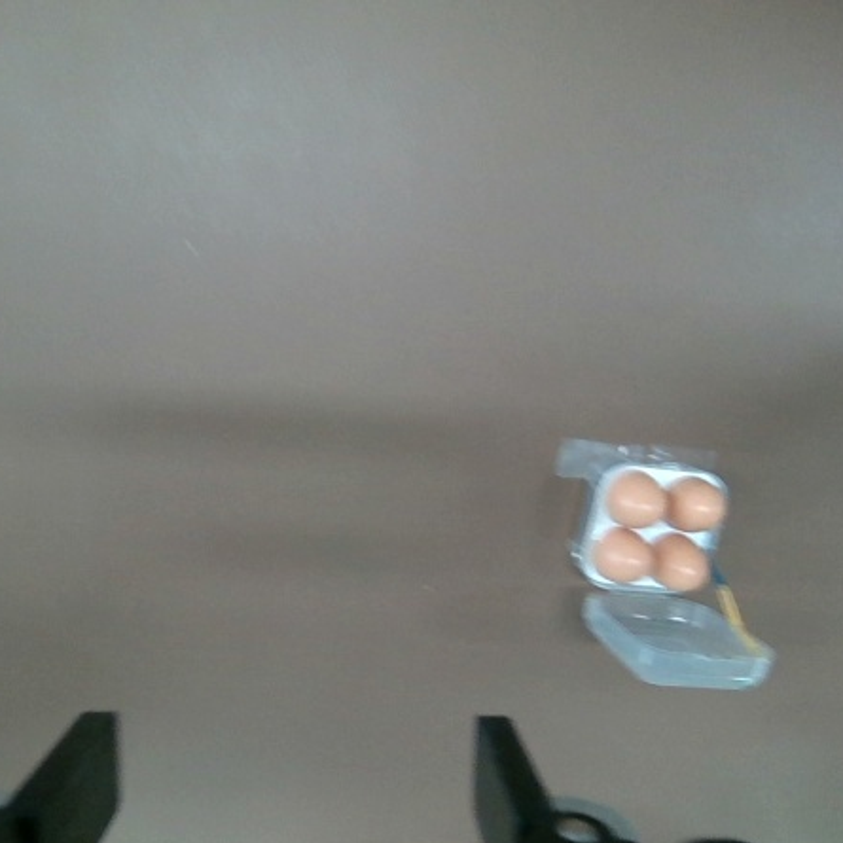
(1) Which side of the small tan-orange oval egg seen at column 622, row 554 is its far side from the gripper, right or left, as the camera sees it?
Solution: Right.
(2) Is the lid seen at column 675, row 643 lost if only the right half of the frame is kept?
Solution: No.
